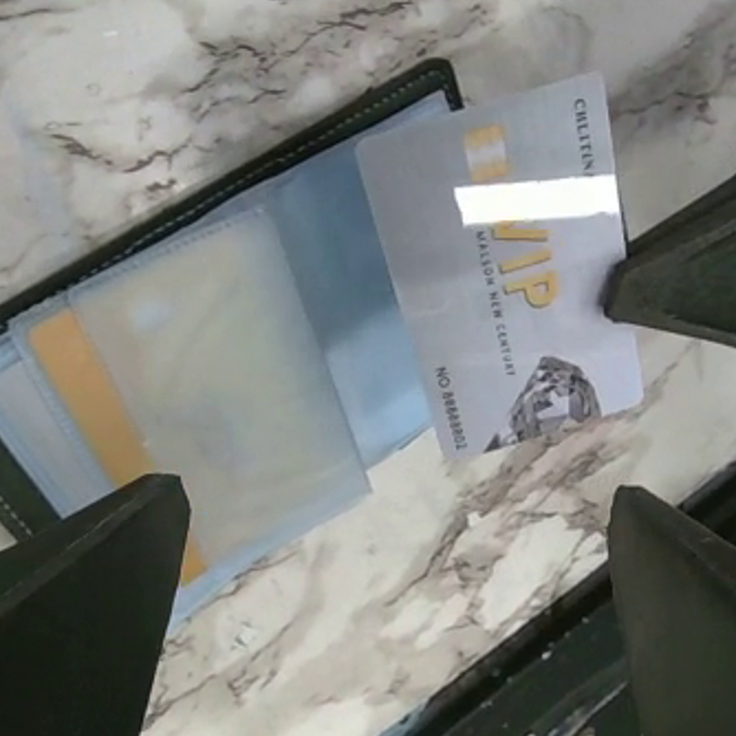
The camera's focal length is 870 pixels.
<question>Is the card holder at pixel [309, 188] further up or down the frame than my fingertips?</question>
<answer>up</answer>
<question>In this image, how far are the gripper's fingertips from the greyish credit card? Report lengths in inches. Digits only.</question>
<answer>2.9</answer>
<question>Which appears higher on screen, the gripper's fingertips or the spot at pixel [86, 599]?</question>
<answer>the gripper's fingertips</answer>
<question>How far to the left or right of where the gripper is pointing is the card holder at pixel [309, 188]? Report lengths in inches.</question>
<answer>0.9 to the left</answer>
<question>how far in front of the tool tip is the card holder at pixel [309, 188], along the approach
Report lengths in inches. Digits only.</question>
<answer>3.9</answer>
